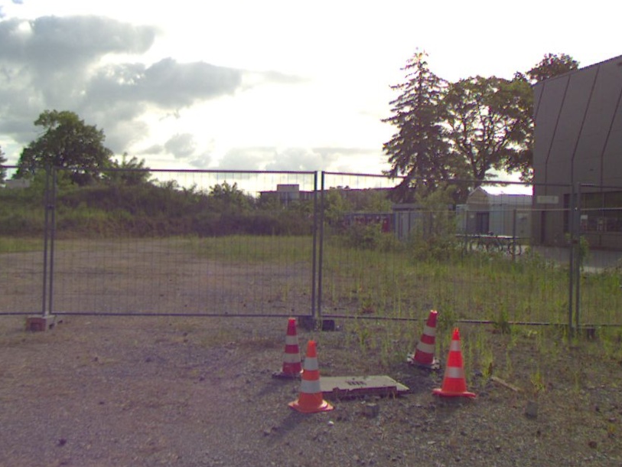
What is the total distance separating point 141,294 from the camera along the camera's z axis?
43.4 feet

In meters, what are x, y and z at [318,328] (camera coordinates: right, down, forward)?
(0.07, 1.13, 9.43)

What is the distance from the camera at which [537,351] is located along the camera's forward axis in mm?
8424

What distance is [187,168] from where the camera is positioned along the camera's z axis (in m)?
9.74

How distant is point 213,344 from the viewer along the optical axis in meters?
8.15

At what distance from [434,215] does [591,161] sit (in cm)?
1433

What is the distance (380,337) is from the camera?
29.2 ft

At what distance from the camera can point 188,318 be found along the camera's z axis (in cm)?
1018

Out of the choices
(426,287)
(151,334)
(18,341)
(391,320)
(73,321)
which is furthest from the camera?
(426,287)

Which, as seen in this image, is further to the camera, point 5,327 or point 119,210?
point 119,210

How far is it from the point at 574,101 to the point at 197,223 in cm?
3174

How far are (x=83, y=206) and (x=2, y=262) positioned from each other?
1215 inches

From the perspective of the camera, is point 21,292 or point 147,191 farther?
point 147,191

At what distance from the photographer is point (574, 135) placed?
149 feet

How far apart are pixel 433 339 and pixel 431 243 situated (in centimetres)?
2168

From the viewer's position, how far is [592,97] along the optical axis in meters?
43.8

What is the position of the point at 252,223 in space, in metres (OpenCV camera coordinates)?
(-5.51, -0.85, 69.02)

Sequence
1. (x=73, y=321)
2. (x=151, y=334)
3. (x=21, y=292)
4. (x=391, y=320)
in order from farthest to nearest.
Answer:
(x=21, y=292) > (x=391, y=320) > (x=73, y=321) > (x=151, y=334)

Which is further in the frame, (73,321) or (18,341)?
(73,321)

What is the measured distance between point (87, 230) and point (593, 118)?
3228 cm

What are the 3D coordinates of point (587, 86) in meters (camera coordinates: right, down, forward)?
(15.27, -7.90, 44.19)

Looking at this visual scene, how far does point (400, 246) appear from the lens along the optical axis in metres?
32.8

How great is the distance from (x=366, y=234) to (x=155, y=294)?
2395 cm
